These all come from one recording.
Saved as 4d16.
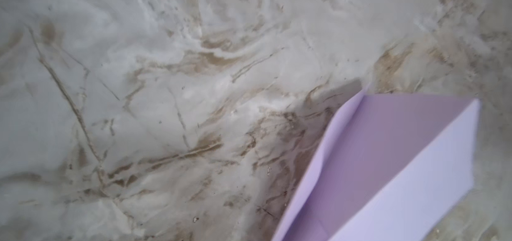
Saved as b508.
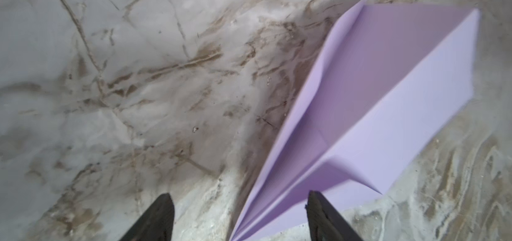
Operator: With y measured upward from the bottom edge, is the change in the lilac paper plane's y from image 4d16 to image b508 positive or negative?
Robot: Positive.
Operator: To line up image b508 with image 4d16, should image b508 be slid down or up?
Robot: Down.
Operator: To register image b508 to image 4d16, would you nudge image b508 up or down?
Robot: Down.
